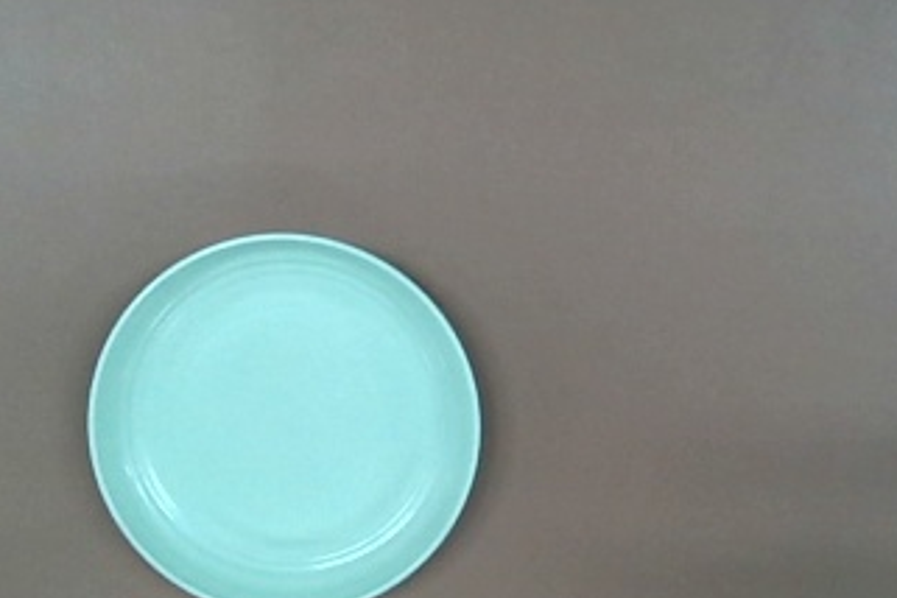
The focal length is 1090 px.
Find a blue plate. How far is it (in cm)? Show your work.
Pixel: (286, 417)
Endpoints: (90, 426), (479, 426)
Size in pixels = 479 − 90 = 389 px
Real size ≈ 19.9 cm
Depth = focal length × real size ÷ size in pixels = 1090 × 19.9 ÷ 389 = 55.8 cm
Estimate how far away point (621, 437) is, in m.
0.577
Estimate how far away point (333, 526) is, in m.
0.576
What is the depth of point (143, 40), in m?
0.554
